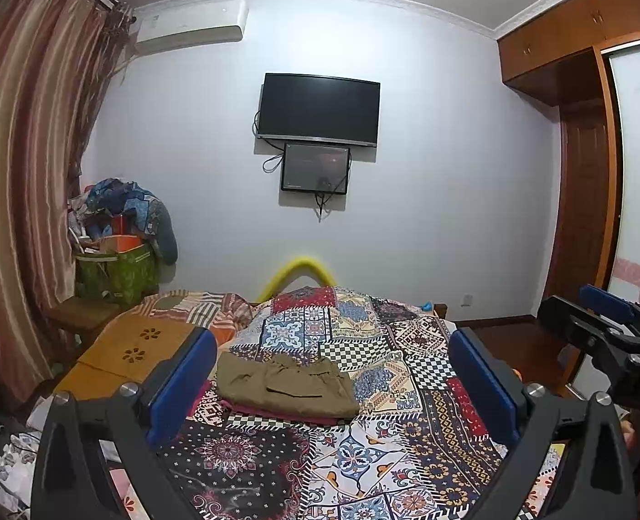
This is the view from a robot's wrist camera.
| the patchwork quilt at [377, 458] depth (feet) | 1.3 |
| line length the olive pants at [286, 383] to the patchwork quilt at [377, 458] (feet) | 0.8 |
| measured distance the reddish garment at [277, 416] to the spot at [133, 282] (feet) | 4.4 |
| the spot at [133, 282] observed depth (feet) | 4.5 |
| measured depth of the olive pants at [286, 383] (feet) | 1.9 |
